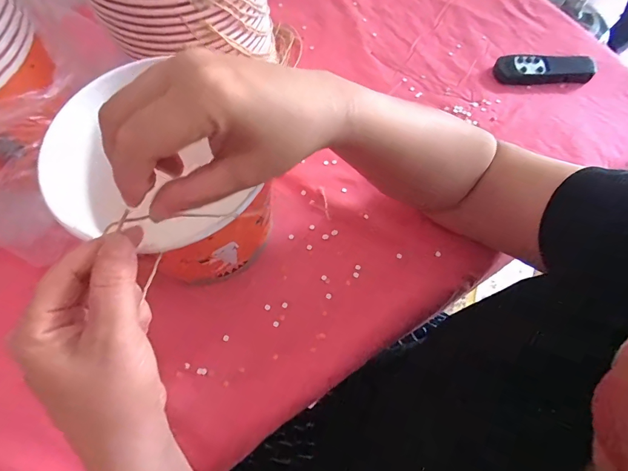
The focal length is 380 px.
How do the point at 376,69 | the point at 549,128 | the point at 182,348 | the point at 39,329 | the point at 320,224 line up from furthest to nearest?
1. the point at 376,69
2. the point at 549,128
3. the point at 320,224
4. the point at 182,348
5. the point at 39,329

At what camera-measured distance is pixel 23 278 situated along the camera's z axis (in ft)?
1.158

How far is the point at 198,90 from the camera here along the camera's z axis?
0.157 m

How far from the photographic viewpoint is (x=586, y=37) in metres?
0.511

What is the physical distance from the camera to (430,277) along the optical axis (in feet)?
1.203

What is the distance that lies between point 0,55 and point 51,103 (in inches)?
1.89

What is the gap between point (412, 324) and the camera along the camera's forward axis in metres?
0.352

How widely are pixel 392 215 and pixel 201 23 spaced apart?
245 millimetres

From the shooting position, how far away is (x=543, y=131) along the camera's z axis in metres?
0.429

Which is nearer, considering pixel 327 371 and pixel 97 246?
pixel 97 246

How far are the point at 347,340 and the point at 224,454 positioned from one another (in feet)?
0.454

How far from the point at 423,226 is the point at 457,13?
0.345 metres

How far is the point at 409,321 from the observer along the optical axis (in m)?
0.351

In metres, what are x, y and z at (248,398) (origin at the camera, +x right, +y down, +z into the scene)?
(-0.056, 0.140, 0.325)

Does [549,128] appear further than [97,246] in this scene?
Yes

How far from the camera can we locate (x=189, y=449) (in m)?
0.306

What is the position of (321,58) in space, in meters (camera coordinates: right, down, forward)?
(0.010, -0.228, 0.485)

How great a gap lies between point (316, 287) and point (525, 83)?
367mm

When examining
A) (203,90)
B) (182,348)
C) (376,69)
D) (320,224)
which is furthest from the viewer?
(376,69)

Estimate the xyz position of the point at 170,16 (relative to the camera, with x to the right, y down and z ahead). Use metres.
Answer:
(-0.118, -0.181, 0.311)

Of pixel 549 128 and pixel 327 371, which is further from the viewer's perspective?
pixel 549 128

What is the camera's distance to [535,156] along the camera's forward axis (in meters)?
0.321

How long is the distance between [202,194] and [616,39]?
2.402m
